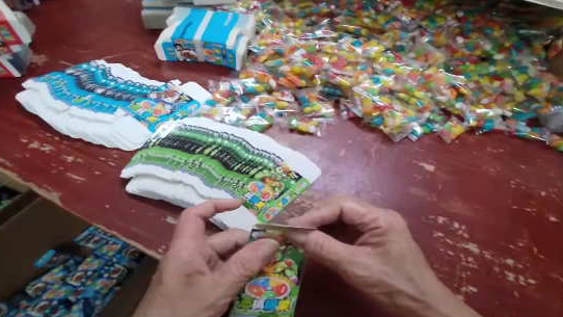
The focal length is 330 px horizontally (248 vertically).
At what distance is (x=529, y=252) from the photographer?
37.5cm

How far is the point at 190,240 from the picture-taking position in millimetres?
256

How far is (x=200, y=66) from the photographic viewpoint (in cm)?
52.3

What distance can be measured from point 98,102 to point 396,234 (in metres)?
0.393

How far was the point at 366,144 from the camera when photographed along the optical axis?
0.444 m

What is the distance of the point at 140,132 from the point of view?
1.358 feet

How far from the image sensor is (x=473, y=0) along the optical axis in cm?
50.6

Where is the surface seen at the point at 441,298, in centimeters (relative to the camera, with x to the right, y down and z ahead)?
(10.6, 12.1, 23.1)

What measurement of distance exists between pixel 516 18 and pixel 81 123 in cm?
69.7

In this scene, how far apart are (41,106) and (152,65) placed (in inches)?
6.79

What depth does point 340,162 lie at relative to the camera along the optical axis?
0.425 m

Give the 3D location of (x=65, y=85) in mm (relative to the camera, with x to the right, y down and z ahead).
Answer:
(-277, -126, 427)

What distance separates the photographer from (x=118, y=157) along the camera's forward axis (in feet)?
1.339

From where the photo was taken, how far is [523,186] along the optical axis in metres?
0.430

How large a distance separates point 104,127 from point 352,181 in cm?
31.4

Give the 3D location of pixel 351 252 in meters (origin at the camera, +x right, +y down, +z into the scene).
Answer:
(0.049, 0.085, 0.241)

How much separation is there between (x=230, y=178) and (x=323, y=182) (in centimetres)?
11.4

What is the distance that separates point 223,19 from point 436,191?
473mm
